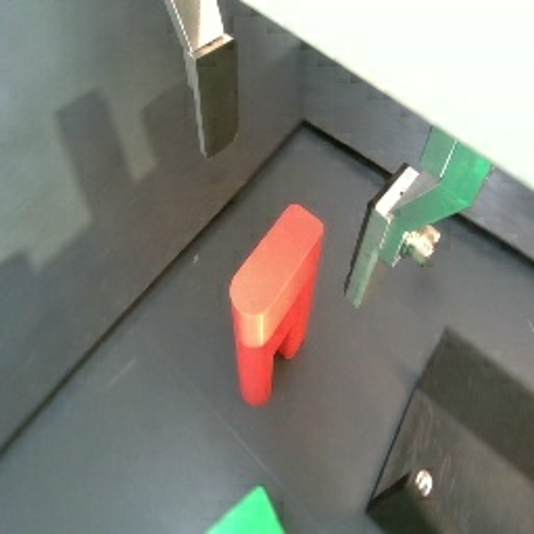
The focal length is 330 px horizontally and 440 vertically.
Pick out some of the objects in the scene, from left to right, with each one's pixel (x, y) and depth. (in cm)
1. red plastic block: [272, 290], 16.7 cm
2. black metal plate: [468, 422], 22.5 cm

